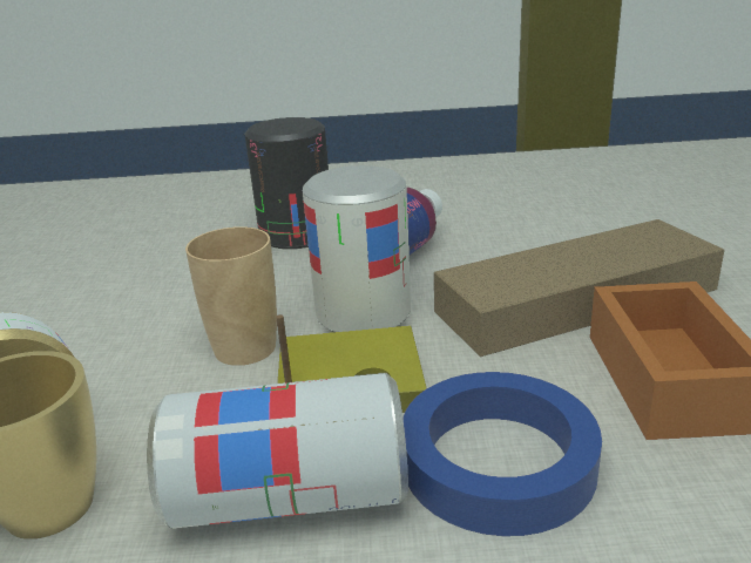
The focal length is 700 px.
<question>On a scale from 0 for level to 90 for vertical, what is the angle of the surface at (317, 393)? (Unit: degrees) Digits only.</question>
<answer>1</answer>
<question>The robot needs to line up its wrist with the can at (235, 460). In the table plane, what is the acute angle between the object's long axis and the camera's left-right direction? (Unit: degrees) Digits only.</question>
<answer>5</answer>
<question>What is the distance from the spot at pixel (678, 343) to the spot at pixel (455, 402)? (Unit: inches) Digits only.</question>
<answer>6.7</answer>
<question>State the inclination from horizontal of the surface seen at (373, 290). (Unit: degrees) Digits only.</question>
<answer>90</answer>
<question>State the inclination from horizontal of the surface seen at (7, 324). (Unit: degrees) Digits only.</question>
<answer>20</answer>
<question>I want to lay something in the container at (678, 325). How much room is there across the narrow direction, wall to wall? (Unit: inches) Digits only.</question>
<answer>2.1</answer>
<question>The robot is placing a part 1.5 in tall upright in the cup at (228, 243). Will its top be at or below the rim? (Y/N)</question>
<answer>Y</answer>
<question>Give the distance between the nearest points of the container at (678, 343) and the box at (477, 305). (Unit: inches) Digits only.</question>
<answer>0.5</answer>
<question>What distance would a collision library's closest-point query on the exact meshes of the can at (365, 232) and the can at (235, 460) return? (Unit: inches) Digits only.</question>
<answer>4.7</answer>
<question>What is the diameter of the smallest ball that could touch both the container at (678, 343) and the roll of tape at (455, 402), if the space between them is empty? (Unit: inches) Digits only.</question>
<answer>1.3</answer>
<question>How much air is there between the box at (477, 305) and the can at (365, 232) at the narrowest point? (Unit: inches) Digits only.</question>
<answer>0.7</answer>
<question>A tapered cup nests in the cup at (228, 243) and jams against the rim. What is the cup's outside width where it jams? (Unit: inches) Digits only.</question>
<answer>2.1</answer>
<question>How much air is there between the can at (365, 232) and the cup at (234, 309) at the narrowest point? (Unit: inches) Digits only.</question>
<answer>1.2</answer>
